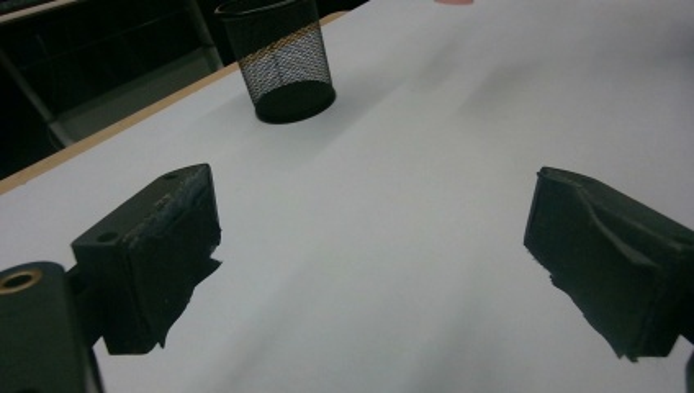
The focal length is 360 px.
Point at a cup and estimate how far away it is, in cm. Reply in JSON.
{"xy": [274, 27], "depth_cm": 28.5}
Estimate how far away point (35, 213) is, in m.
0.293
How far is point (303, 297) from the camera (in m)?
0.181
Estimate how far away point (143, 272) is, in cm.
6.6
